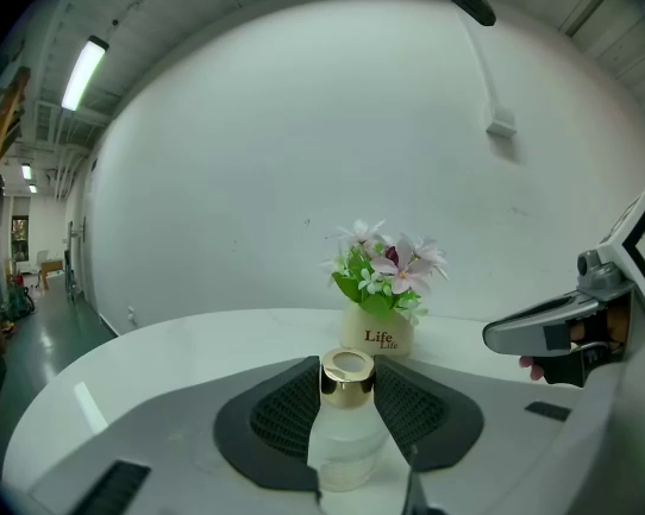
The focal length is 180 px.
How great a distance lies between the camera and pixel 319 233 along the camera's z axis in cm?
46.1

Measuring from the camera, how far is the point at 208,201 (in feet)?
1.86

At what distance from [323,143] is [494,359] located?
0.62m

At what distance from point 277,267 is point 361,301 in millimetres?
326

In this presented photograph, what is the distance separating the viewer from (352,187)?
0.43 m

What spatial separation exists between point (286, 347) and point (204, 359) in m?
0.11

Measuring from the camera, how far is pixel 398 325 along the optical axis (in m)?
0.23

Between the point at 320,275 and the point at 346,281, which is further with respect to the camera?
the point at 320,275

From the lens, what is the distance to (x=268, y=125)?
1.623 feet

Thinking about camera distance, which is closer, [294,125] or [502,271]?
[502,271]

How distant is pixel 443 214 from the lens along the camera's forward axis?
14.69 inches

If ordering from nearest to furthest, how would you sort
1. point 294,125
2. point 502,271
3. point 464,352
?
point 464,352, point 502,271, point 294,125

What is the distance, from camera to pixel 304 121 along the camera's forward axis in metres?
0.46

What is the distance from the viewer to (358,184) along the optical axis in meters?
0.43

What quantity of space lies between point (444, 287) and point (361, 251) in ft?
1.01

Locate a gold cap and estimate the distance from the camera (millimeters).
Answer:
(346, 374), 82 millimeters

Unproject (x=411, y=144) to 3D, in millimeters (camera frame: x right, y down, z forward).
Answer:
(217, -294, 386)

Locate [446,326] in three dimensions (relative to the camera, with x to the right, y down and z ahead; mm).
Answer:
(280, 156, 332)
